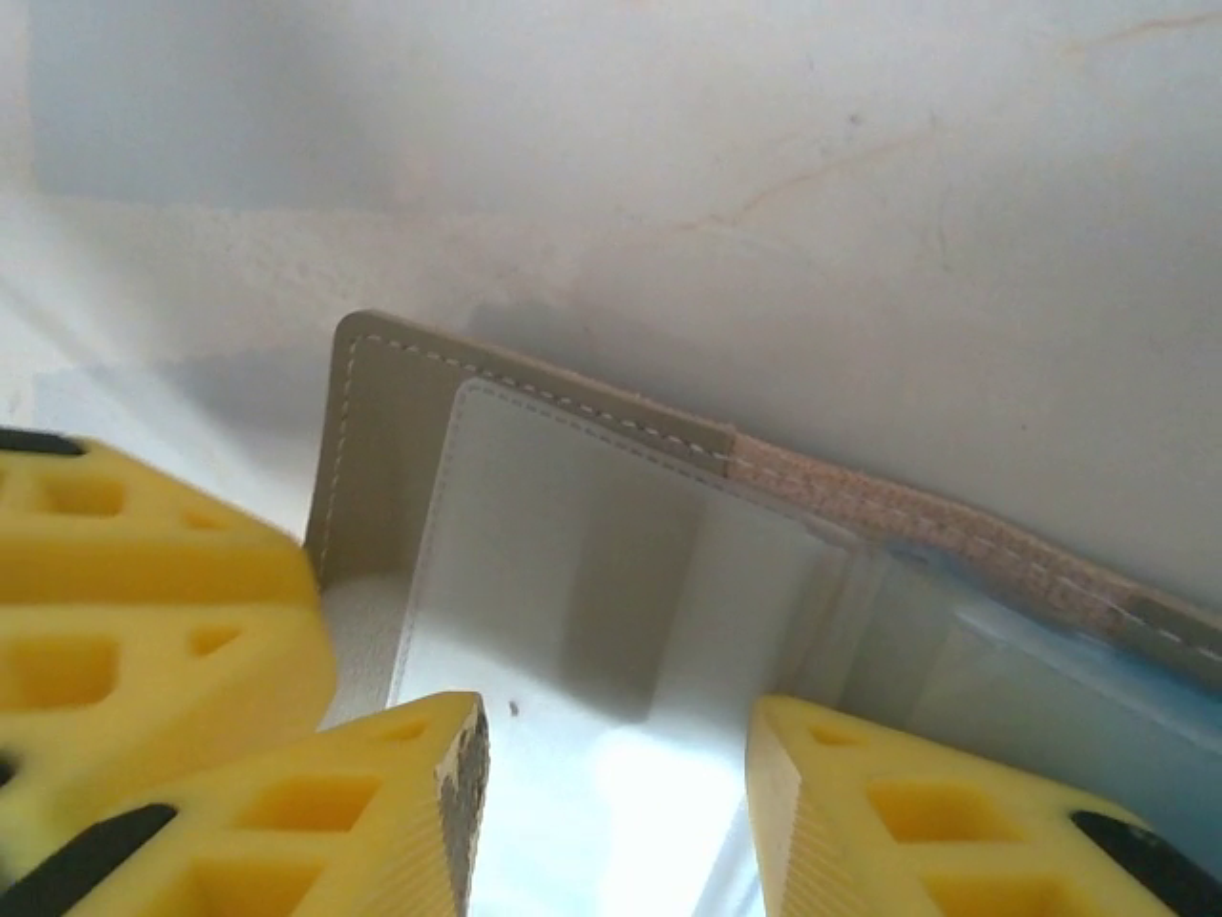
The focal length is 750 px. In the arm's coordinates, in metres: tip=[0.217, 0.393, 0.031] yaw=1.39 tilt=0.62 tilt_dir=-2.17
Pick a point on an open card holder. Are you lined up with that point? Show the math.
Open card holder: pixel (554, 554)
Going straight down, the gripper lands at: (656, 692)
Gap right in the picture ≈ -0.015 m
Gap up in the picture ≈ 0.018 m
Picture right, in the arm's axes = (cos(yaw), sin(yaw)) = (cos(1.39), sin(1.39)) = (0.180, 0.984)
Picture up, in the arm's axes = (-sin(yaw), cos(yaw)) = (-0.984, 0.180)
Move = gap right · picture right + gap up · picture up = -0.015 · (0.180, 0.984) + 0.018 · (-0.984, 0.180) = (-0.020, -0.012) m
Goal = tip + move = (0.217, 0.393) + (-0.020, -0.012) = (0.197, 0.381) m
Length of the move = √((-0.020)² + (-0.012)²) = 0.023 m
Lined up (within 0.02 m)? 0.023 ≥ 0.02, so no
